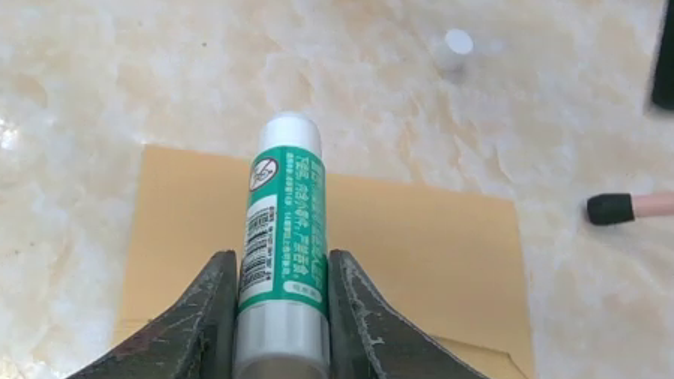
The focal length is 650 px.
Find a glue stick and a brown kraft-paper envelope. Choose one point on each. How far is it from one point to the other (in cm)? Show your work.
Glue stick: at (282, 301), depth ~ 12.5 cm
Brown kraft-paper envelope: at (427, 237), depth ~ 36.7 cm
Offset in the image plane ~ 7.5 cm
Depth offset = 36.7 - 12.5 = 24.2 cm
Straight-line distance = sqrt(offset in the image plane**2 + depth offset**2) = sqrt(7.5**2 + 24.2**2) = 25.3 cm
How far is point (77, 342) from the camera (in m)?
0.29
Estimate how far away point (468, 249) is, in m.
0.37
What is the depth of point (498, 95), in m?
0.43
